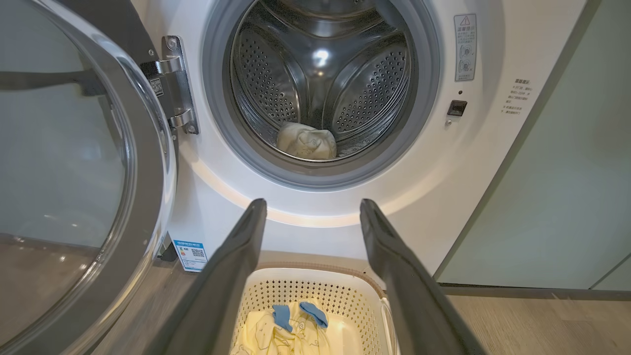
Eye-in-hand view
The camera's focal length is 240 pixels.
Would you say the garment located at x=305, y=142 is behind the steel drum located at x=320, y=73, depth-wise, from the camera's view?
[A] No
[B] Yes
[A] No
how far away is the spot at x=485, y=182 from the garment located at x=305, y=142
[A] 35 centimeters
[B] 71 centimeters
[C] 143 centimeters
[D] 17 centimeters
[A] 35 centimeters
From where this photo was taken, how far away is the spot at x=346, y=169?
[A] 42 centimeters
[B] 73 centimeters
[A] 42 centimeters
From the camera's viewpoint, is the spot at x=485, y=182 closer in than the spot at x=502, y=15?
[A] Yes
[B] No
[B] No
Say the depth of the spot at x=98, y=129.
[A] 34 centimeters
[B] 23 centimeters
[B] 23 centimeters
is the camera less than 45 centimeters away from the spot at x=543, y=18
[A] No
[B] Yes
[B] Yes
